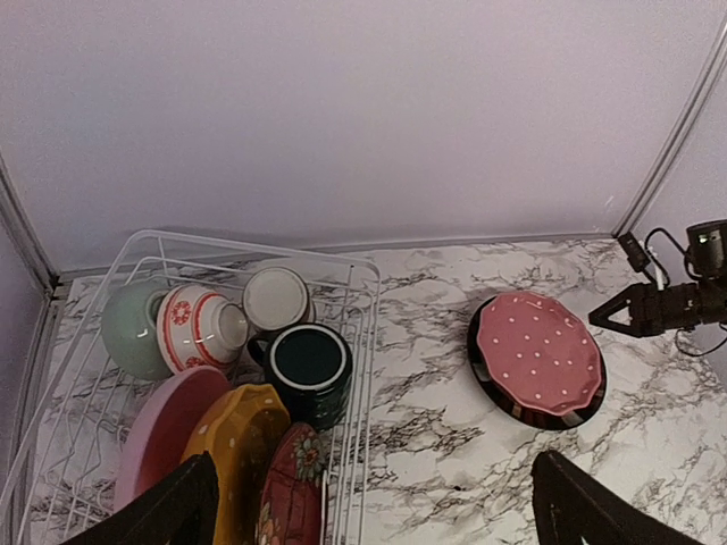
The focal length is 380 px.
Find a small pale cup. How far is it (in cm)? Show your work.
Location: (277, 298)
Edges: (245, 309), (305, 286)
Apparent size = √((305 - 245)² + (309 - 286)²) = 64 px
Real size ≈ 6.5 cm
Depth = focal length · real size / apparent size = 380 · 6.5 / 64 = 38.6 cm
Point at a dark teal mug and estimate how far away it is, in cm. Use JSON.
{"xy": [307, 361], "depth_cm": 33.6}
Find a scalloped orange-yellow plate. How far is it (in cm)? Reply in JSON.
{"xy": [239, 443], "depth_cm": 22.7}
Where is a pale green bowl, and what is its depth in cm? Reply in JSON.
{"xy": [127, 329], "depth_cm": 34.2}
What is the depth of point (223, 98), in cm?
40.1
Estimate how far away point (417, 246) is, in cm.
63.5
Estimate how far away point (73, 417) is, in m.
0.347
